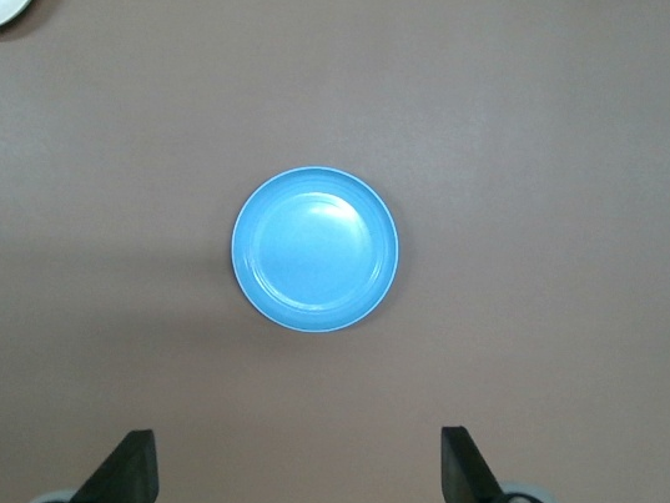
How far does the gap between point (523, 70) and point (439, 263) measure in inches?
9.76

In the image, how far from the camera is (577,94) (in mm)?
572

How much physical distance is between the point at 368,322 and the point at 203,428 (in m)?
0.255

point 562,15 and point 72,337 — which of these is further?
point 72,337

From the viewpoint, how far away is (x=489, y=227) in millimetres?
590

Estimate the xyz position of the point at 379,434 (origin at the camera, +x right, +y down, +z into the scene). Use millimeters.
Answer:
(58, 238, 621)

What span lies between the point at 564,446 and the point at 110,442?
0.593 meters

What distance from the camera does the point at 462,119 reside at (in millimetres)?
576

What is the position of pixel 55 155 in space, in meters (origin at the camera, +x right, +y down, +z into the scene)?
(-0.338, -0.116, 0.580)

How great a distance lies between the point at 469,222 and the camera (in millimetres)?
590

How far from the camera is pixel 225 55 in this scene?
0.568m

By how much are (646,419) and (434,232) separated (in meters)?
0.372

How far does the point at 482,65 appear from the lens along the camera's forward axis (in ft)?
1.867

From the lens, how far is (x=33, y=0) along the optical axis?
55.9cm

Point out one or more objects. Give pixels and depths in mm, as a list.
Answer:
- blue plate (313, 249): 589 mm

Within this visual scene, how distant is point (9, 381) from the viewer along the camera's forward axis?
61.2 cm

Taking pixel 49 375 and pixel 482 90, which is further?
pixel 49 375

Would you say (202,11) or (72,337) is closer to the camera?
(202,11)
